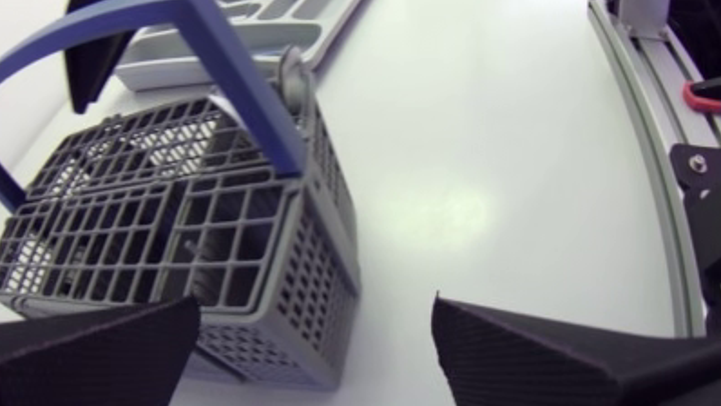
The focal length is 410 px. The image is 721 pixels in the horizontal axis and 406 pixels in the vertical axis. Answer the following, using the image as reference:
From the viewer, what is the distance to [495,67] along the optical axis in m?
0.382

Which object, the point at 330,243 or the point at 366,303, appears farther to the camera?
the point at 366,303

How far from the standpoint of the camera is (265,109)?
0.152 m

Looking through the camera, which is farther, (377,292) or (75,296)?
(377,292)

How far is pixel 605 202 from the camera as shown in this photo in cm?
26.3

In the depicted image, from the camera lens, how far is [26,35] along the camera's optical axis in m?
0.530

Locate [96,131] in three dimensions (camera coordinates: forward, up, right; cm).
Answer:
(24.5, 5.1, -18.6)

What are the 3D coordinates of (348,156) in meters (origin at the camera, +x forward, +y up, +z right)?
(0.347, 0.039, -0.010)

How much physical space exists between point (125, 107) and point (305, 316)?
0.507 meters

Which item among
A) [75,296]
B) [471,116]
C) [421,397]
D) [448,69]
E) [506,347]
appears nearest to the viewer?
[506,347]

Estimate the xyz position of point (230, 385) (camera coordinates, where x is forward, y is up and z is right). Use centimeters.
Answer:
(24.0, -11.9, -8.2)

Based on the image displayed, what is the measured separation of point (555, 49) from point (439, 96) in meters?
0.151

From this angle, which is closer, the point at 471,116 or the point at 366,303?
the point at 366,303

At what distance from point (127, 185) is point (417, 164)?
0.704 feet

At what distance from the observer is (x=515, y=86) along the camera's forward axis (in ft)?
1.177

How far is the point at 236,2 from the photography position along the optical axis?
60.5 centimetres

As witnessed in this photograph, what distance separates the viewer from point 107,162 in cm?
22.1

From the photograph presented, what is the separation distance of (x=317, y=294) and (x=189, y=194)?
0.078m

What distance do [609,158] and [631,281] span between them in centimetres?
10.8

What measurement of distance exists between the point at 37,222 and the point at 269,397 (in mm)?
188

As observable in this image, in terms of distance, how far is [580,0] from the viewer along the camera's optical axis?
1.444 ft

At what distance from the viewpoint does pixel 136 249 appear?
177 millimetres

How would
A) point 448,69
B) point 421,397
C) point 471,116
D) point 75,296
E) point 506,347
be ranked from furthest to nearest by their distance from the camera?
point 448,69
point 471,116
point 421,397
point 75,296
point 506,347
